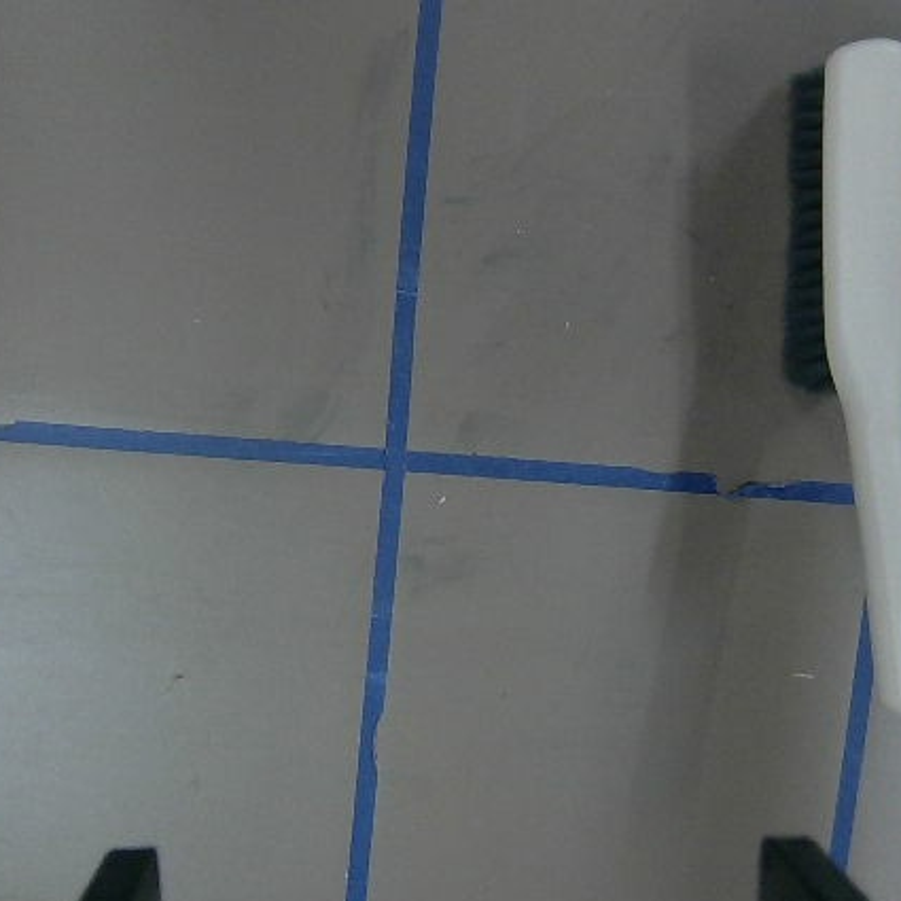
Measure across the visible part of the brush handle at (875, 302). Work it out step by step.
True span: about 27.0 cm
Endpoints: (864, 43), (894, 706)
Apparent span = sqrt((894 - 864)^2 + (706 - 43)^2) = 664 px
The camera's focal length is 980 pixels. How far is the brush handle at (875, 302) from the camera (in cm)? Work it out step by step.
Distance from the camera = focal length * true span / apparent span = 980 * 27.0 / 664 = 39.8 cm
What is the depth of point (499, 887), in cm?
48.1
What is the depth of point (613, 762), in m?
0.48
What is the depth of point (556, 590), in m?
0.47
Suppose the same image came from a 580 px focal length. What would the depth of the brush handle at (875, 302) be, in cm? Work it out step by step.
Distance from the camera = focal length * true span / apparent span = 580 * 27.0 / 664 = 23.6 cm
